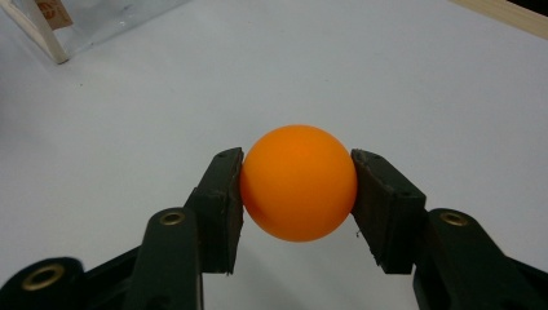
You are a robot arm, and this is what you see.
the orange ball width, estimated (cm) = 3.5
